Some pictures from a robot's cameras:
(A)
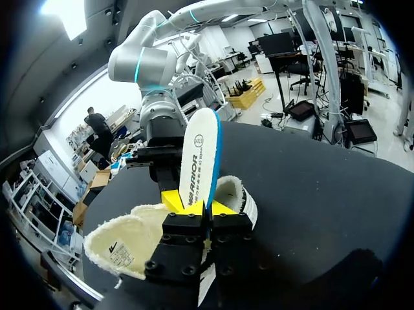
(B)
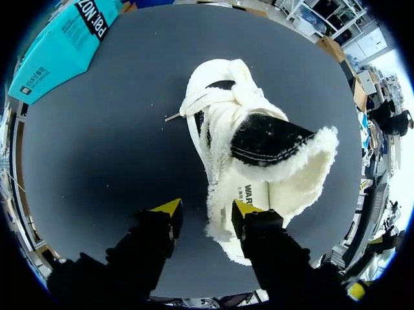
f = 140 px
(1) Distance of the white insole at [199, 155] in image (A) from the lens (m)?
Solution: 0.11 m.
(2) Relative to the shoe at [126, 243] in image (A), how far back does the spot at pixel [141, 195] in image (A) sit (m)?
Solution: 0.21 m.
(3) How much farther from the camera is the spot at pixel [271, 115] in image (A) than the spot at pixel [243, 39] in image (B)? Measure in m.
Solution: 1.47 m.
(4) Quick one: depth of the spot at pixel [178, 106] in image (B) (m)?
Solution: 0.17 m.
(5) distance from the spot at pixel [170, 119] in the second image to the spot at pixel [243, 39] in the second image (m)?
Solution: 0.22 m.
